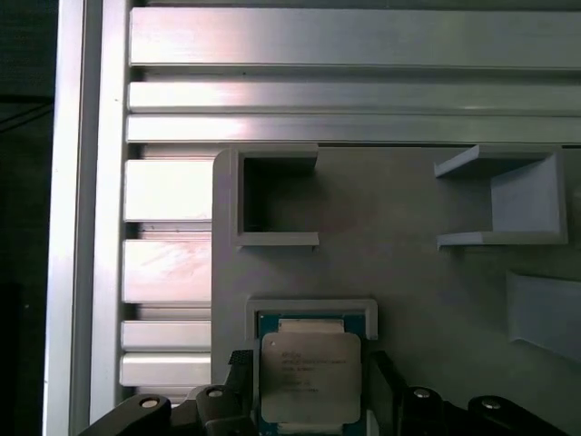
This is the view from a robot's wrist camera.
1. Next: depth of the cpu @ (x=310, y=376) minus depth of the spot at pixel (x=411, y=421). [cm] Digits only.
5.5
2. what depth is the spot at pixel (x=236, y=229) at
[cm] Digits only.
13.2
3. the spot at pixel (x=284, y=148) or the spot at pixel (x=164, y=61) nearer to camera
spot at pixel (x=284, y=148)
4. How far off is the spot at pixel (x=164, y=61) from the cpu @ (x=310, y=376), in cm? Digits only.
16.7
